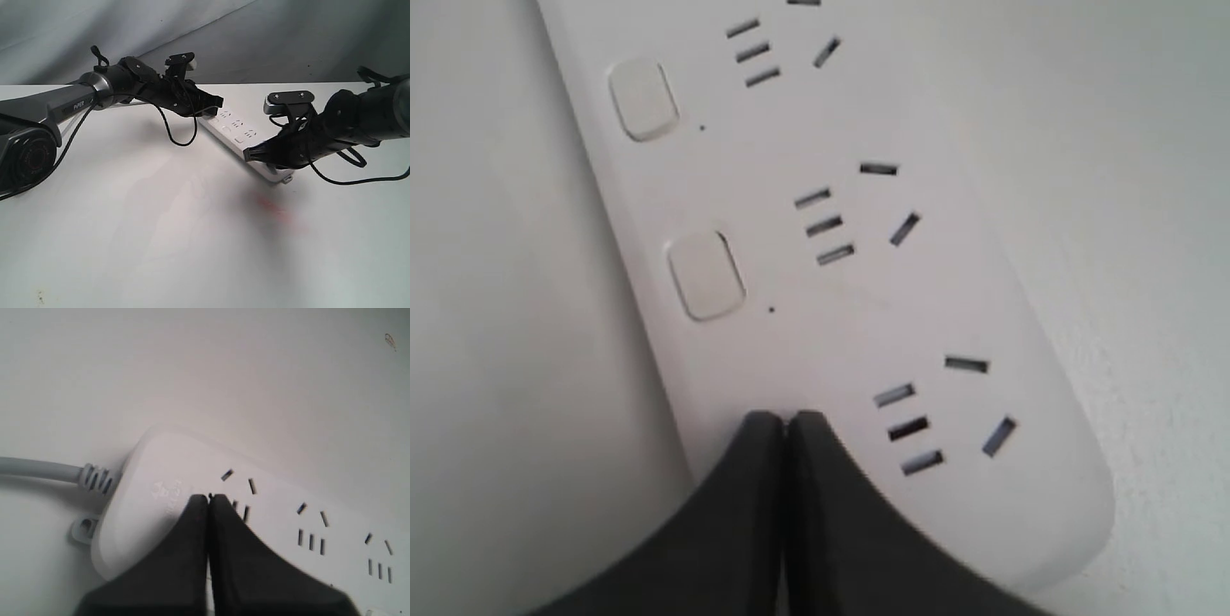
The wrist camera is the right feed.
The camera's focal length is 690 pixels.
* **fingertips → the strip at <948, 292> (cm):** 5
